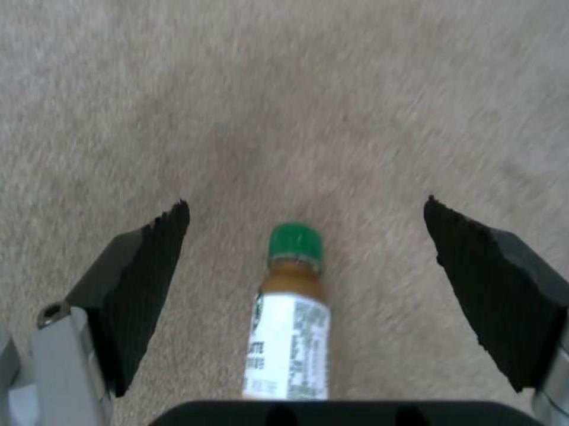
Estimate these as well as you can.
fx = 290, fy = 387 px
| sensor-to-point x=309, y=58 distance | 29.9 cm. |
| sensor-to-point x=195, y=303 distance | 21.8 cm. |
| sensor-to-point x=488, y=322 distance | 8.8 cm. |
